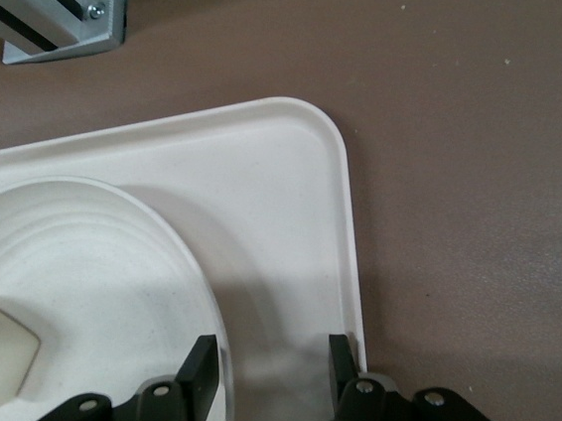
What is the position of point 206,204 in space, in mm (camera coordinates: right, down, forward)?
(-37, -3, 190)

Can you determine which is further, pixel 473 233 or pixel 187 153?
pixel 187 153

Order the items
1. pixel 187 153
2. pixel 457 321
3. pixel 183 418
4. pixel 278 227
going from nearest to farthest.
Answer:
pixel 183 418, pixel 457 321, pixel 278 227, pixel 187 153

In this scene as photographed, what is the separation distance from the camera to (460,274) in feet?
0.508

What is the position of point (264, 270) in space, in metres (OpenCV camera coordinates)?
(-0.007, 0.027, 0.175)

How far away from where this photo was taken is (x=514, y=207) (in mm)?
154

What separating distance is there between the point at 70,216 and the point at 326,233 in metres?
0.125

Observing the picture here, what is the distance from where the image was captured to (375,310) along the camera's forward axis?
0.527 ft

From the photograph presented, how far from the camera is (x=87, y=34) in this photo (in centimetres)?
22.6

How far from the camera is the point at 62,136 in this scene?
229mm

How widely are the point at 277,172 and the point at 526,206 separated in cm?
10.8

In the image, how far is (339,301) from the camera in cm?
16.3

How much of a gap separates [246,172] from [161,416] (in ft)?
0.375

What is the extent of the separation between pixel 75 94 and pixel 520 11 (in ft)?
0.791

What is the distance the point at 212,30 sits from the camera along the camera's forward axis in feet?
0.708

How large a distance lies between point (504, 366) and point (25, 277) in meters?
0.223

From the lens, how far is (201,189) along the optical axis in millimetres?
193

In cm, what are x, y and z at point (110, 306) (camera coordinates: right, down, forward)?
(-8.0, 4.5, 18.2)

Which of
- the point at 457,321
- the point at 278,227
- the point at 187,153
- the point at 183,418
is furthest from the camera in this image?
the point at 187,153

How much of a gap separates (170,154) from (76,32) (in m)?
0.097

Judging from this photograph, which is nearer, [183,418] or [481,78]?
[183,418]

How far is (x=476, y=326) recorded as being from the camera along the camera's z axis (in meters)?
0.149

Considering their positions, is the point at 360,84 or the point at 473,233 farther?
the point at 360,84
